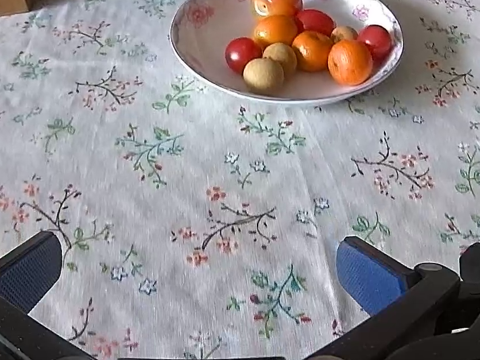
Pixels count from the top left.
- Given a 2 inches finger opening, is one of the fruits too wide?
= nope
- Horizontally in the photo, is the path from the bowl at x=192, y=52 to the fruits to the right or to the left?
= right
